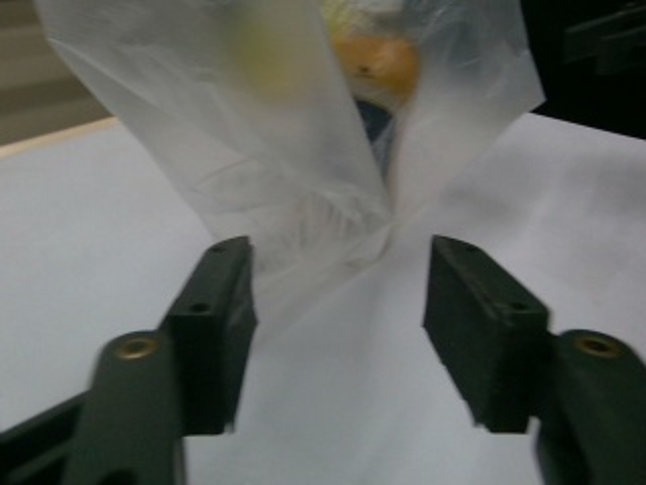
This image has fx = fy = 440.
| depth at the surface at column 437, row 283 | 9.7cm |
| greater camera distance (the surface at column 461, row 83, the surface at column 146, row 201) | The surface at column 146, row 201 |
| the surface at column 164, row 384 camera depth | 5.9cm |
| the surface at column 93, row 247 camera distance | 29.2cm |
| sensor-to-surface at column 99, row 134 distance | 43.7cm |
| the surface at column 1, row 370 depth (from camera) | 21.0cm |
| straight-line distance the surface at column 93, row 247 to the surface at column 164, row 384 | 27.0cm |
